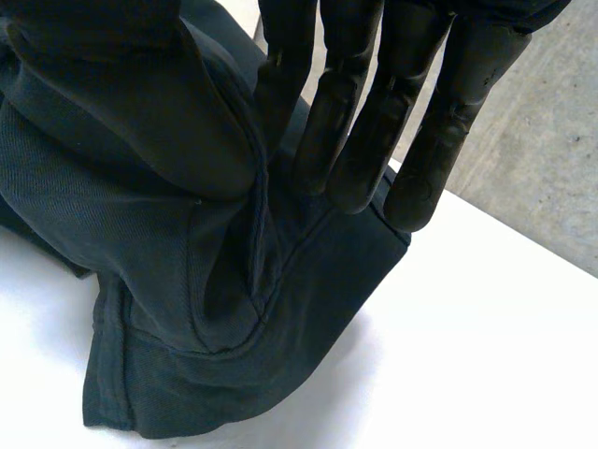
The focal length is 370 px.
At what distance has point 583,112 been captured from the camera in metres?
0.497

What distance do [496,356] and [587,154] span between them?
1.298 feet

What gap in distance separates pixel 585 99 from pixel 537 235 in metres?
0.197

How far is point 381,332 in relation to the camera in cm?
24.9

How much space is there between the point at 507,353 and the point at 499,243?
232mm

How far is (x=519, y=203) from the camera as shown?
1.847ft

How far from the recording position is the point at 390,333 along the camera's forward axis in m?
0.252

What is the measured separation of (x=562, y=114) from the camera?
512 millimetres

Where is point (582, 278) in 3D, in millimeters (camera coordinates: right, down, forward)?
(372, 74, 473)

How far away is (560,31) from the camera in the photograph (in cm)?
49.9

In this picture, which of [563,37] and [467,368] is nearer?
[467,368]

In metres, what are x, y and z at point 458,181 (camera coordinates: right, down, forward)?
(0.273, -0.068, 0.616)

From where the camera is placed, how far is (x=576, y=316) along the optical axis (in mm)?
361

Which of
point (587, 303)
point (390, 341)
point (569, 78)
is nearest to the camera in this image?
point (390, 341)

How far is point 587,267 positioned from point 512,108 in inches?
9.99

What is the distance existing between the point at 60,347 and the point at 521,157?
2.001ft

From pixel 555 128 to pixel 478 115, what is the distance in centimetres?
10.6

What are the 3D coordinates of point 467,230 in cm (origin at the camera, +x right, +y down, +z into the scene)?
(22.2, 1.2, 47.4)

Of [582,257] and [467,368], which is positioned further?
[582,257]

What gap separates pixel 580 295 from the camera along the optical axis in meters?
0.416

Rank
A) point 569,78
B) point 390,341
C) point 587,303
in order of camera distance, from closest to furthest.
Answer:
point 390,341 < point 587,303 < point 569,78

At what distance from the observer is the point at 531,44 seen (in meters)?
0.522

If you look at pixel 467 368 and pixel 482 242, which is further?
pixel 482 242
